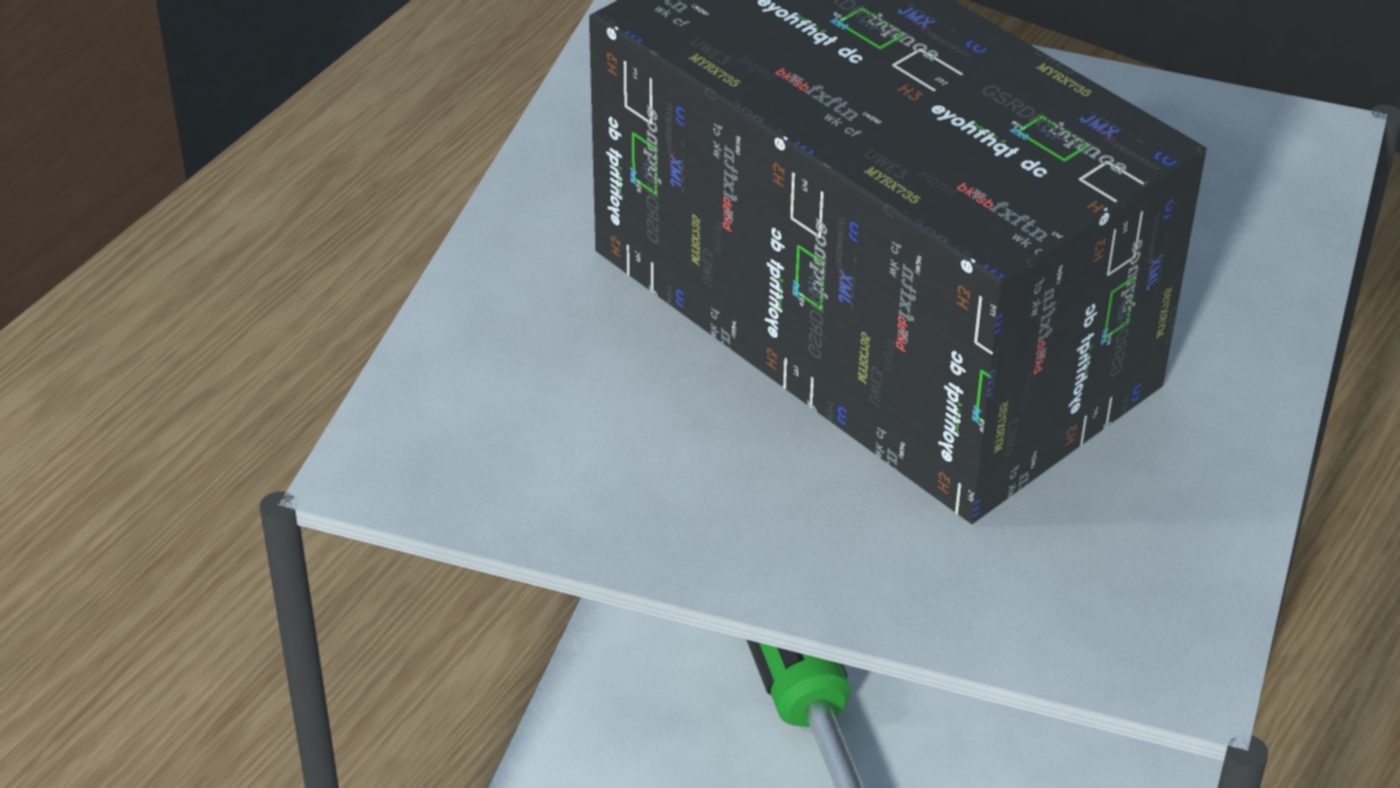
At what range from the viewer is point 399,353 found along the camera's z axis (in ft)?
1.987

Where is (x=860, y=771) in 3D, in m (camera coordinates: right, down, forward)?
(0.050, 0.118, 0.796)

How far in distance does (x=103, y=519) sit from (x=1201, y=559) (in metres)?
0.451

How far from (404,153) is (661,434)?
0.467m

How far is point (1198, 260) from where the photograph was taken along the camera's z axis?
0.633 m

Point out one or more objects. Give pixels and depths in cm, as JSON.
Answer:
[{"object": "box", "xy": [897, 221], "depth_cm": 53.2}]

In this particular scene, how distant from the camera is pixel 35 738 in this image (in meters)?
0.809

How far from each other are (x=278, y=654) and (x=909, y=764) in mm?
210

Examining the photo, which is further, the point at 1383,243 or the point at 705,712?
the point at 1383,243

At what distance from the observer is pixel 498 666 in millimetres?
832

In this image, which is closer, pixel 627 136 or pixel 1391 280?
pixel 627 136

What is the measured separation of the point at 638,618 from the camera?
0.841 meters

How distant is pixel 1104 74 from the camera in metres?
0.688

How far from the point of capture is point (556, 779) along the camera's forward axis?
792 millimetres

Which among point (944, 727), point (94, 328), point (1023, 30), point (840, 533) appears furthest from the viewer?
point (1023, 30)

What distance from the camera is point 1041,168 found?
54.2 centimetres

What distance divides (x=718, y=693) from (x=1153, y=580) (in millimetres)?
285

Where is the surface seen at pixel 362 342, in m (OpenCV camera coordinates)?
(-0.126, -0.019, 0.946)
